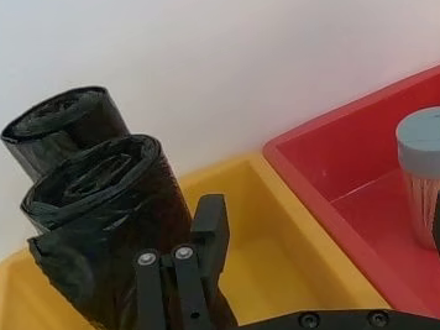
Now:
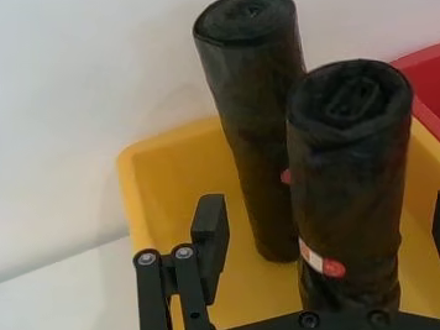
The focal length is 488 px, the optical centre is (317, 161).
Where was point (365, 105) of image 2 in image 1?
[112, 180]
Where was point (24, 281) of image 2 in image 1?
out of view
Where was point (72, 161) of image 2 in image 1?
out of view
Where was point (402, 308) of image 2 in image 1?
out of view
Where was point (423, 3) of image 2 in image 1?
[297, 75]
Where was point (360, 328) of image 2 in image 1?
on the gripper
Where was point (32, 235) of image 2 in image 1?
out of view
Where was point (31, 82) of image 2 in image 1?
out of view
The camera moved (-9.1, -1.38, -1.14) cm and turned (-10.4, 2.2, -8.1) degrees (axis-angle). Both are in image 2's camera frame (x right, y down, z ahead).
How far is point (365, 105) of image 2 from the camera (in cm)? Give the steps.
Same point in image 1: (112, 180)
Lens distortion: small
Corrected for the turn = (112, 180) rotated by (10.4, -2.2, 8.1) degrees = (92, 59)
Parallax in x = 92 − 365 = -273 px
Pixels from centre = 92 − 317 = -225 px
Depth = (focal length × move right − pixels from centre × move ahead) / parallax = (488 × (-9.1) − (-225) × (-1.14)) / (-273) = (-4440.8 − 256.5) / (-273) = -4697.3 / (-273) = 17.2 cm
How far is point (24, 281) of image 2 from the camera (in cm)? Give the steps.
Same point in image 1: out of view, so can't triangulate
Depth ≈ 32.2 cm
